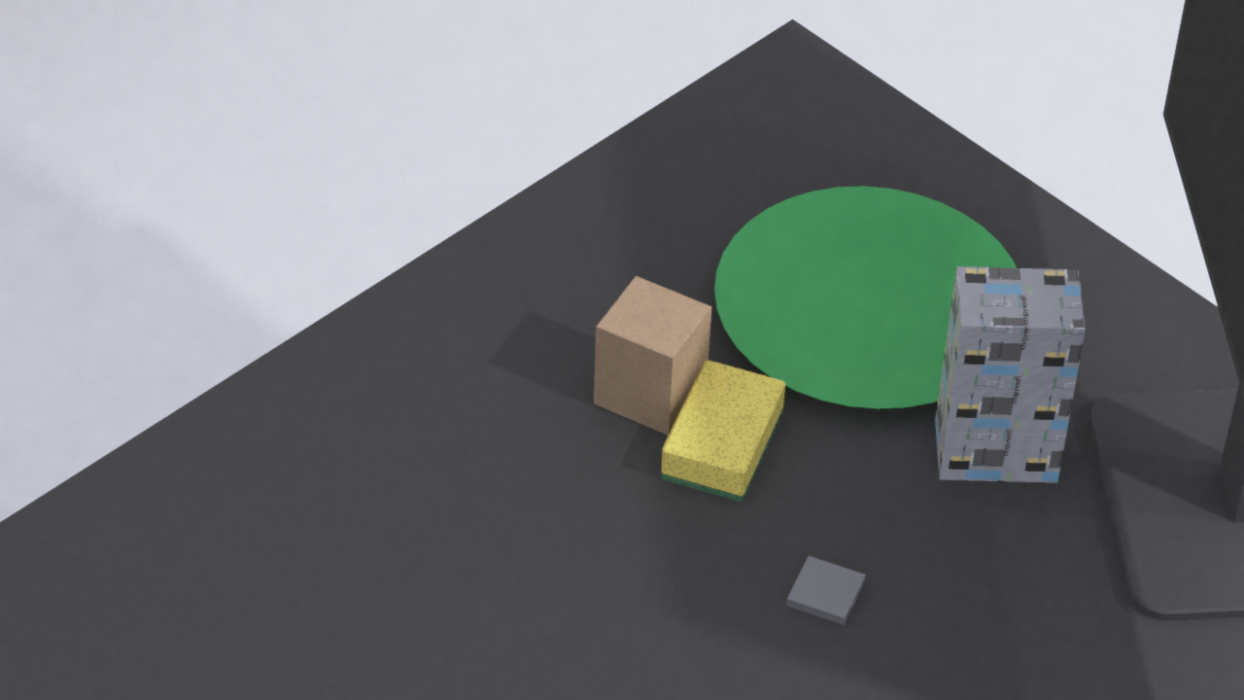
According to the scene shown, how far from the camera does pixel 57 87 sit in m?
4.09

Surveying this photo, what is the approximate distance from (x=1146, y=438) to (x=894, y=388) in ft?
0.65

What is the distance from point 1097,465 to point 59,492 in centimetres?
78.8

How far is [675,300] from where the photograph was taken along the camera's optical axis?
2561 millimetres

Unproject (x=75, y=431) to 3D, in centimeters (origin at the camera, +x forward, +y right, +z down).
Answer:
(370.3, -60.2, 8.9)

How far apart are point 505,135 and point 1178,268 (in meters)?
0.82

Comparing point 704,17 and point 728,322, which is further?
point 704,17

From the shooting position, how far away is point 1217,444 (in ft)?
8.46

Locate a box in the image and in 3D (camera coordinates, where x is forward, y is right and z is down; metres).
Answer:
(1009, 373), at (2.472, 0.285, 0.018)

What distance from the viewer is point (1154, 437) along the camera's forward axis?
258.1cm

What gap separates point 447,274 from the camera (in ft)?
8.85

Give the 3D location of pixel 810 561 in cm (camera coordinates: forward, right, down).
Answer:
(249.0, 13.9, 15.7)

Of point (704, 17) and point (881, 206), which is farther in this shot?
point (704, 17)

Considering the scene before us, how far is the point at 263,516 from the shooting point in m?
2.52

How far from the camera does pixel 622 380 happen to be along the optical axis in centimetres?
256.7

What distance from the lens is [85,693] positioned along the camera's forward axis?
2397 millimetres

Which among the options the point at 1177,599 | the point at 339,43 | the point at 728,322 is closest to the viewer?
the point at 1177,599

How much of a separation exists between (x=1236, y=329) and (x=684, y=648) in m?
0.47
